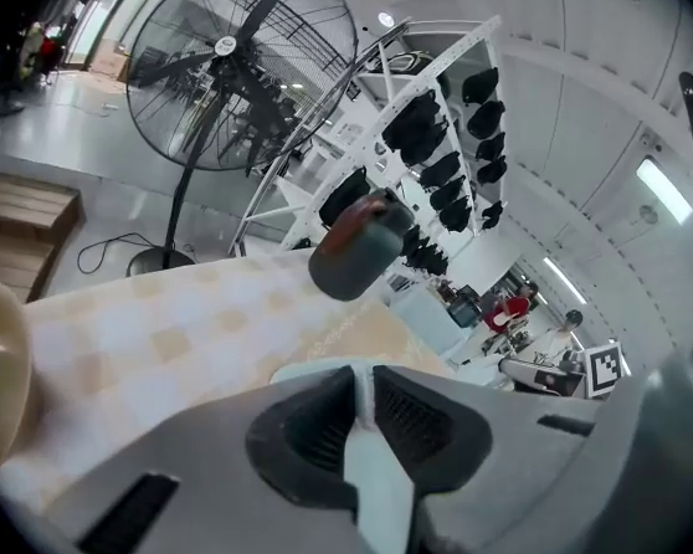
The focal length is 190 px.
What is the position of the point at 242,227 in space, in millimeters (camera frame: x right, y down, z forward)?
(-727, -339, 1212)

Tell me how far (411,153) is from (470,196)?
2.652 ft

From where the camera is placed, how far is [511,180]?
2.318 metres

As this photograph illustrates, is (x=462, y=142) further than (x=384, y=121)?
Yes

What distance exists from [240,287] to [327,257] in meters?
0.155

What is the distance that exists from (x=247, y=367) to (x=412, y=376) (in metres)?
0.165

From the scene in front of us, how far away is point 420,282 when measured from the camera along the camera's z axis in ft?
5.695

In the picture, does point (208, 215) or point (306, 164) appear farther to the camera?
point (306, 164)

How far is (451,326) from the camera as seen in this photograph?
1398mm

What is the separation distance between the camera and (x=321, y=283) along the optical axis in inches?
13.98

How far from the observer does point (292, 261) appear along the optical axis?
1.201 feet

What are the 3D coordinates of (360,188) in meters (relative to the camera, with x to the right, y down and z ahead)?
(0.050, -0.329, 0.653)

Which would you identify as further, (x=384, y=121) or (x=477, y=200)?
(x=477, y=200)

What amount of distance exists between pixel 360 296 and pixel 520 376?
0.355m

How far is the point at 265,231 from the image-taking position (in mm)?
1410

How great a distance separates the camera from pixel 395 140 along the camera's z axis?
612 mm

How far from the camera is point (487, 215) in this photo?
1.626 meters

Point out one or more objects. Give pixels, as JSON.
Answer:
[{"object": "cloth", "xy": [378, 494]}]
